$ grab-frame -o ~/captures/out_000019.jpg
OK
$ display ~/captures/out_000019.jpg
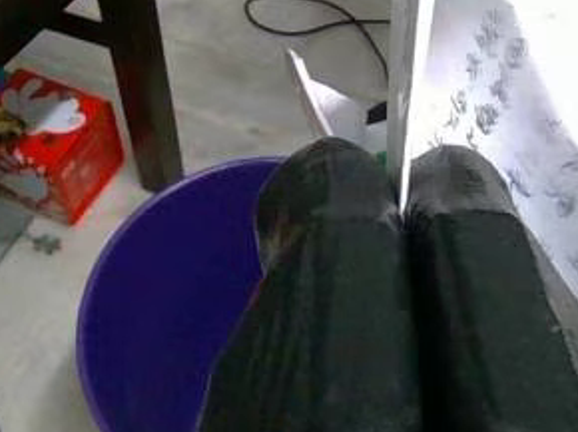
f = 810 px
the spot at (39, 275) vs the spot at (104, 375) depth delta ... 35 cm.
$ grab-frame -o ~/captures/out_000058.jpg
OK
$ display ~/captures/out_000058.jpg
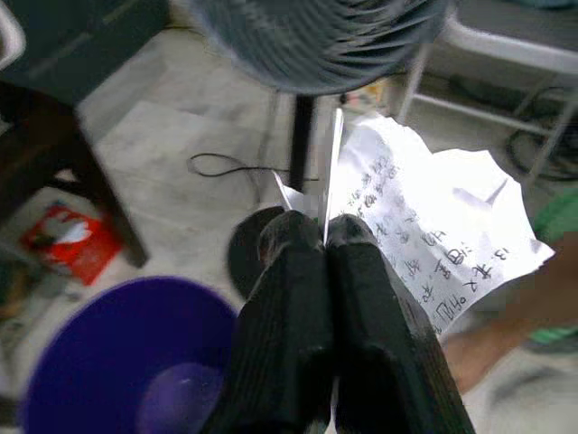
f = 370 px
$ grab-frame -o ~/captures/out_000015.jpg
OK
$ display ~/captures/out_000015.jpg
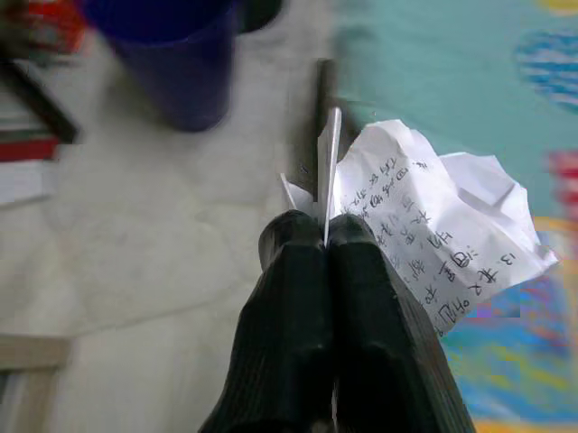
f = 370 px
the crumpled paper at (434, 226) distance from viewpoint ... 10 cm.
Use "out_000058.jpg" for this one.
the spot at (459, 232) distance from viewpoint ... 11 cm.
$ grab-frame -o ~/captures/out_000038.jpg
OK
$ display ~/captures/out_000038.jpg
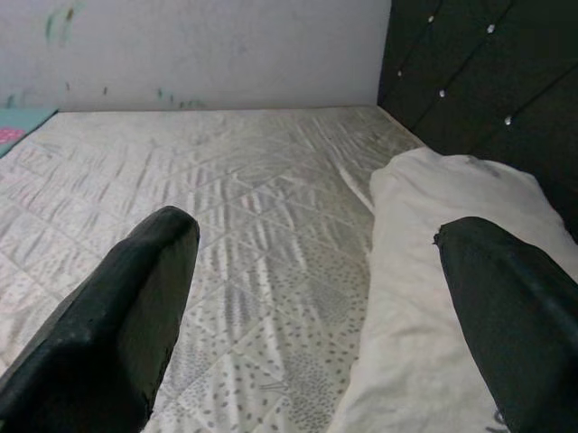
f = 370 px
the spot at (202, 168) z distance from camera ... 97 cm.
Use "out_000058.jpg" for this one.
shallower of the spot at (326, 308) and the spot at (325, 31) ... The spot at (326, 308).
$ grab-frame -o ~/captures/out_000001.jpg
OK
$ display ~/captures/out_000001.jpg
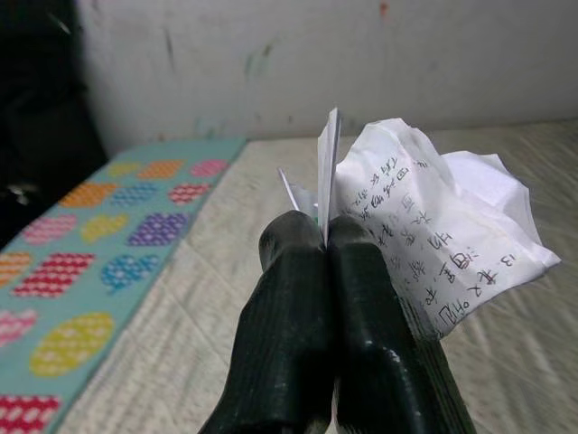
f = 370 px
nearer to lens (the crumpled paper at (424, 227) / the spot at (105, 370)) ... The crumpled paper at (424, 227).
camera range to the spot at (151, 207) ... 102 cm.
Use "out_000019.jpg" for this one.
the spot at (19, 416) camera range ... 84 cm.
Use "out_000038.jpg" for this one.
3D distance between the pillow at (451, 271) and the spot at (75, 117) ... 143 cm.
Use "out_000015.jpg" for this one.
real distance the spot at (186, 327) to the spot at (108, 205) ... 33 cm.
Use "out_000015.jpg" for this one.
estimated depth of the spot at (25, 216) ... 81 cm.
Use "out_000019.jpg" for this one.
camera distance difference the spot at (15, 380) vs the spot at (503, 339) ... 80 cm.
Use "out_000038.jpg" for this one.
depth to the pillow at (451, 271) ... 10 cm.
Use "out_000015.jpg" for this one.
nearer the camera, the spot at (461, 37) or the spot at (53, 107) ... The spot at (461, 37).
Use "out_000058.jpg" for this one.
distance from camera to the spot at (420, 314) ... 7 cm.
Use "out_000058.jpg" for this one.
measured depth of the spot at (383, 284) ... 7 cm.
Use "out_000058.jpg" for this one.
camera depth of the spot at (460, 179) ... 12 cm.
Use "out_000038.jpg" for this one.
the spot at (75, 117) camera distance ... 125 cm.
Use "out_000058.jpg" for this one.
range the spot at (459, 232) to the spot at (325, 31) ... 27 cm.
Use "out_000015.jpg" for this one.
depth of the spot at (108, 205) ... 82 cm.
